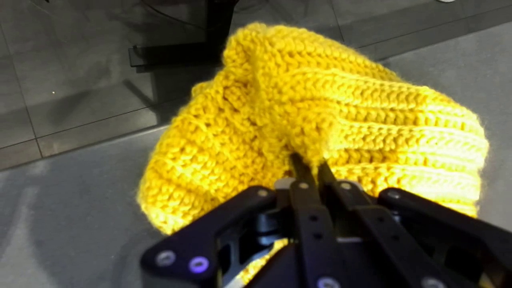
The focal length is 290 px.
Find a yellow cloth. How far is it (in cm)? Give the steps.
Location: (224, 140)
Edge pixels: (165, 131), (475, 113)
Span in the image = √((475 − 165)² + (131 − 113)²) = 311 px
True span ≈ 19.6 cm
Depth = focal length × true span / span in the image = 290 × 19.6 / 311 = 18.3 cm
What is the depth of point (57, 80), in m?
1.006
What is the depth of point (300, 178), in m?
0.138
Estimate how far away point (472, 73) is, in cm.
22.6
